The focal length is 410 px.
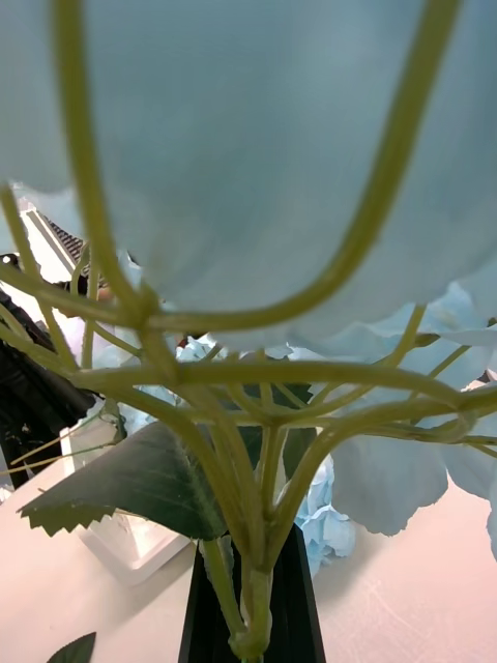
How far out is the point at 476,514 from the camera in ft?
1.359

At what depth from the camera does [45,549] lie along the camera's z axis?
0.641m

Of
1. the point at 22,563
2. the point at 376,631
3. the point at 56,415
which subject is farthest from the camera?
the point at 56,415

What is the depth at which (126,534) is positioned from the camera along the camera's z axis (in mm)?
556

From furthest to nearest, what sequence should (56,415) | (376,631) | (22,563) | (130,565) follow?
(56,415) > (22,563) > (130,565) > (376,631)

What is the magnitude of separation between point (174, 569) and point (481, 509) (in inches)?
14.46

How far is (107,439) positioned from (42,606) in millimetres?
242

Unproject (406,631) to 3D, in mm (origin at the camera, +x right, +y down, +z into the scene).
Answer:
(146, 267, 360)

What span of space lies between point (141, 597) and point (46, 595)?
0.557 ft

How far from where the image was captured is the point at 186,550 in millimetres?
529

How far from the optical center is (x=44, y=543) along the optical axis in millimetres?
654

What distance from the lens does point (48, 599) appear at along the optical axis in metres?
0.559

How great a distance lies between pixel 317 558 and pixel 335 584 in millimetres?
32

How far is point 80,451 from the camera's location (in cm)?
64.1

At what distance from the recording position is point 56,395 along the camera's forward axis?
1002 mm

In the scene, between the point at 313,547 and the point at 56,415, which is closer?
the point at 313,547

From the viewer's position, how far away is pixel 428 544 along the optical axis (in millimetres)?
411

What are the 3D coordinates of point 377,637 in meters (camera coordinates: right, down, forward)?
(0.122, 0.277, 0.366)

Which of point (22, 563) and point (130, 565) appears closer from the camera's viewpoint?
point (130, 565)

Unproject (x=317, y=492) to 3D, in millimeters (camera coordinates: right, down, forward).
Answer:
(79, 169, 430)

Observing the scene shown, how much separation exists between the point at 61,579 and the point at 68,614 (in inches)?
2.54

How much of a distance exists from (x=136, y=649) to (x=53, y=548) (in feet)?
0.848

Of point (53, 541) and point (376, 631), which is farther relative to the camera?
point (53, 541)
